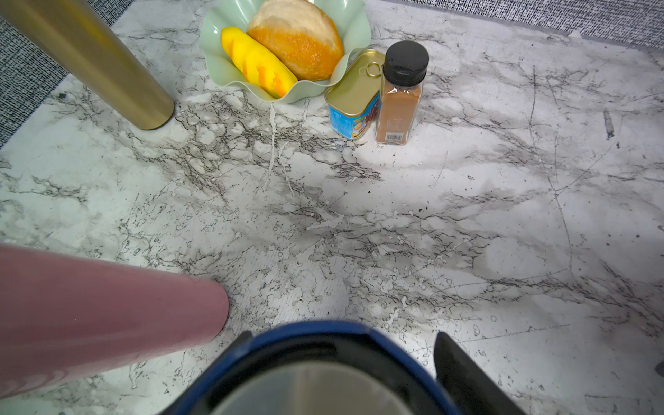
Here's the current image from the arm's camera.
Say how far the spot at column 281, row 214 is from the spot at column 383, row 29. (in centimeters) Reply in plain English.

My estimate is 31.1 cm.

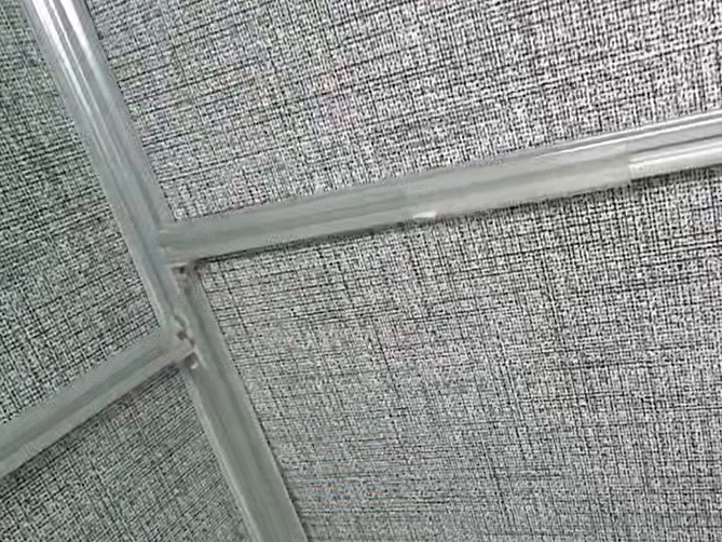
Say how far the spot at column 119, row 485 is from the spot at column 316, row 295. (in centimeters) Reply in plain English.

My estimate is 26.0 cm.

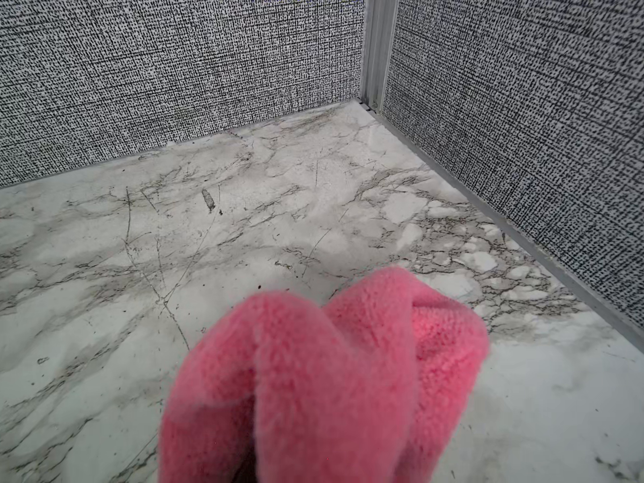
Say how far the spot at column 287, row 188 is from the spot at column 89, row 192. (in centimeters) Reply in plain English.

My estimate is 28.0 cm.

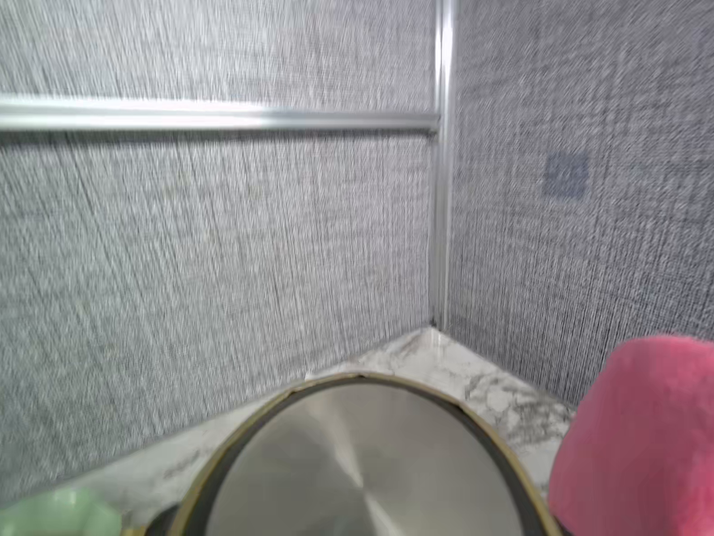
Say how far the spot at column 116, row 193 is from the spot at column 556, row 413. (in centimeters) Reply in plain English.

My estimate is 74.6 cm.

